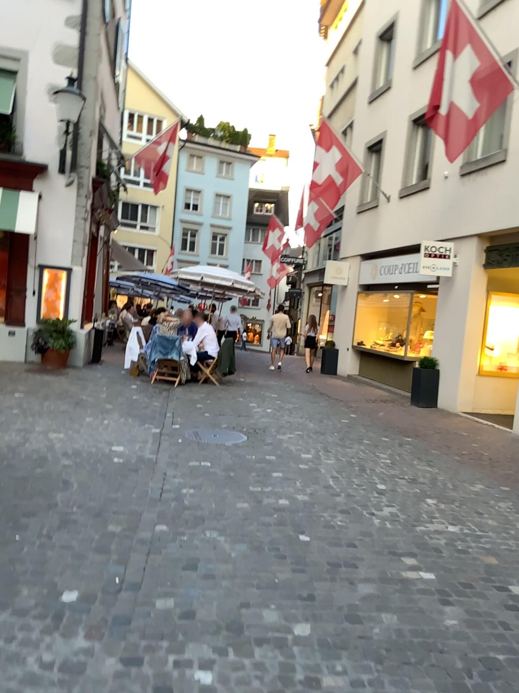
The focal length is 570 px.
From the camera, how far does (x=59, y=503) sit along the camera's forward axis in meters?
3.89

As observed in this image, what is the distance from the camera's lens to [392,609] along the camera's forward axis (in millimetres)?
2859

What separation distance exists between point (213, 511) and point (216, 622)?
1.46m

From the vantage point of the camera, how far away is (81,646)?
2.33 meters

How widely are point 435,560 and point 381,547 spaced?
13.2 inches

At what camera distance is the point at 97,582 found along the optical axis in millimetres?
2900

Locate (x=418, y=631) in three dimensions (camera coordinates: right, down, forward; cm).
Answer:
(75, 136, 268)

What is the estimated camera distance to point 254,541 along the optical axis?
3.60 m

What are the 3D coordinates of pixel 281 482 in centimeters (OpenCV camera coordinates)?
(19, 122, 489)

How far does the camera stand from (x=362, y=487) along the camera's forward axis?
492cm

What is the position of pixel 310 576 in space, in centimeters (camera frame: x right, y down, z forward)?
(29, 131, 316)

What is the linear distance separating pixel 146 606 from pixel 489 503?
3.19 metres

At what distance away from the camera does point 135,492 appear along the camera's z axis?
14.1ft

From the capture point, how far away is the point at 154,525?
373cm

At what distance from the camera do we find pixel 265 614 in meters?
2.72
